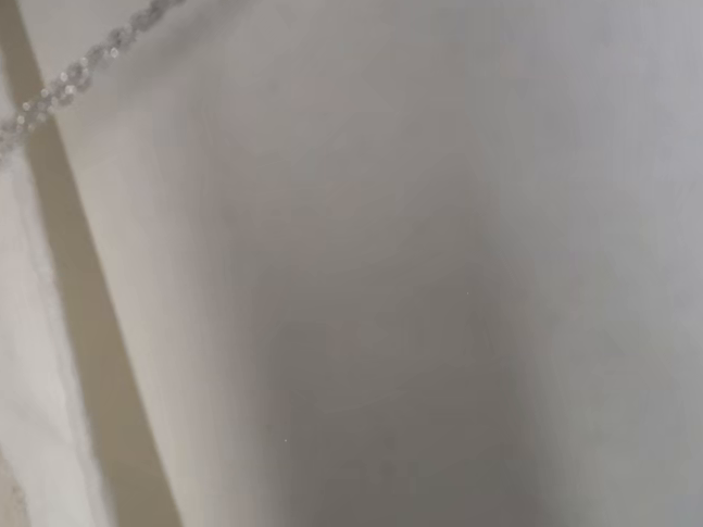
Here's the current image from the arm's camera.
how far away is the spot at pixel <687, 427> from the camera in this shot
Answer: About 7.0 cm from the camera.
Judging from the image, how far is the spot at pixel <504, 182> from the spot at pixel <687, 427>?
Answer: 2.4 cm or so.
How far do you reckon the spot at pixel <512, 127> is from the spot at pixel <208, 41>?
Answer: 3.5 cm or so.
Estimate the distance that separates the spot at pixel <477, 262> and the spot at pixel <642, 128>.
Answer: Roughly 1.8 cm in a straight line.
